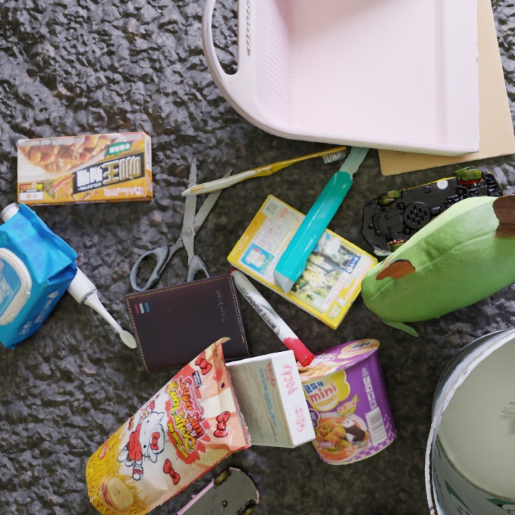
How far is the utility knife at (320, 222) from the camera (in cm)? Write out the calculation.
Edge pixels: (358, 147), (279, 286)
True size parallel to the image plane: about 17.1 cm
Size in pixels = sqrt((358 - 279)^2 + (286 - 147)^2) = 160 px
Focal length: about 660 px
Depth = focal length * true size / size in pixels = 660 * 17.1 / 160 = 70.5 cm
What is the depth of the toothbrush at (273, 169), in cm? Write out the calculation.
Edge pixels: (181, 193), (345, 152)
True size parallel to the image plane: about 18.8 cm
Size in pixels = sqrt((345 - 181)^2 + (193 - 152)^2) = 169 px
Depth = focal length * true size / size in pixels = 660 * 18.8 / 169 = 73.4 cm
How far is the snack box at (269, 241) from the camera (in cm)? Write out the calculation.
Edge pixels: (248, 226), (358, 296)
True size parallel to the image plane: about 14.1 cm
Size in pixels = sqrt((358 - 248)^2 + (296 - 226)^2) = 130 px
Depth = focal length * true size / size in pixels = 660 * 14.1 / 130 = 71.6 cm
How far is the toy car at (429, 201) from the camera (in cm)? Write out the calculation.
Edge pixels: (365, 239), (491, 173)
True size parallel to the image plane: about 15.1 cm
Size in pixels = sqrt((491 - 365)^2 + (239 - 173)^2) = 142 px
Depth = focal length * true size / size in pixels = 660 * 15.1 / 142 = 70.2 cm
